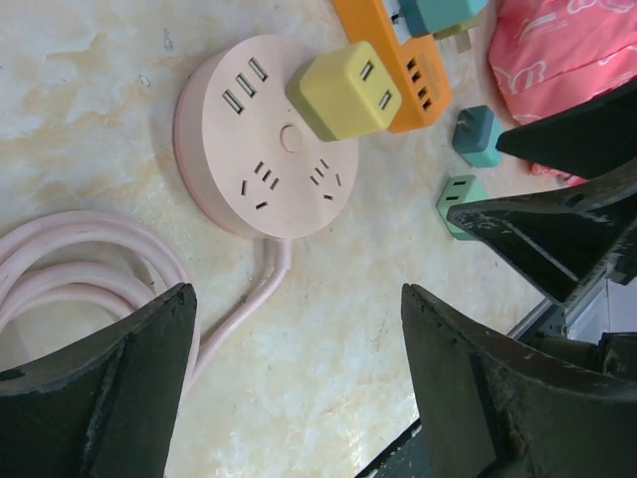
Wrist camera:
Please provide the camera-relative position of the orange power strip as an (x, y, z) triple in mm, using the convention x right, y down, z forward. (80, -125, 299)
